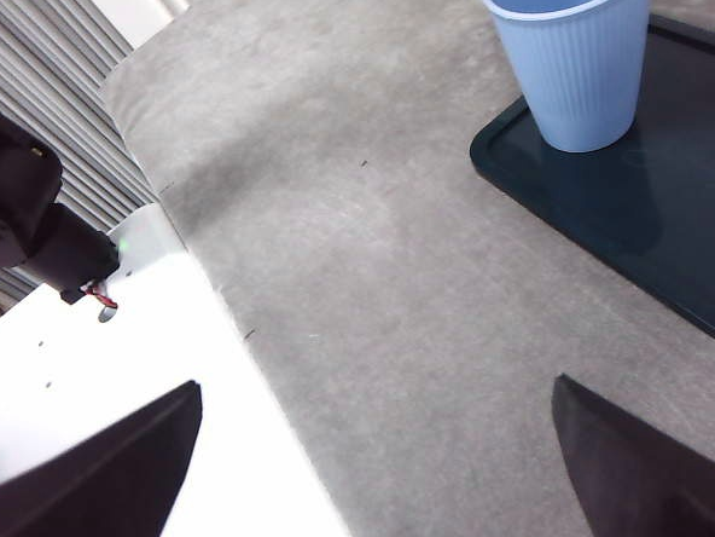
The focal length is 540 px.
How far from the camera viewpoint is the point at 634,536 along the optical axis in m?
0.089

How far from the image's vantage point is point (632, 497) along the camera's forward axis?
8.9 cm

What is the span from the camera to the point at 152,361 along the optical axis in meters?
0.406

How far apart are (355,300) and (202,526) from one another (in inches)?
6.21

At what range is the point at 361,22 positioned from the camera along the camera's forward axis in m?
0.546

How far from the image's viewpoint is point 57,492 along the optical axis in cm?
7.9

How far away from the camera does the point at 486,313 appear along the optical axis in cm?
30.9

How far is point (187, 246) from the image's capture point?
46.5 centimetres

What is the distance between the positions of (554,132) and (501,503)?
214mm

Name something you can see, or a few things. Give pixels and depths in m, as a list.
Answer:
- tray (657, 207): 0.294 m

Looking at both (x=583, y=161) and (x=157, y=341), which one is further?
(x=157, y=341)

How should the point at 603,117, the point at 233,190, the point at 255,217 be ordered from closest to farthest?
1. the point at 603,117
2. the point at 255,217
3. the point at 233,190

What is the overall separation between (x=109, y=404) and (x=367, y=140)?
277mm

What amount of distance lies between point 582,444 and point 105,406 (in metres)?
0.378

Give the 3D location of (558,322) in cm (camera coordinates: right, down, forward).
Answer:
(10.7, 2.9, 28.8)

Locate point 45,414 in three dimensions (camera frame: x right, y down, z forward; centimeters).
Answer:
(-23.7, 11.1, 42.5)

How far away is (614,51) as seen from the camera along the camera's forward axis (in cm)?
26.9

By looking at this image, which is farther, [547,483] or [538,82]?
[538,82]
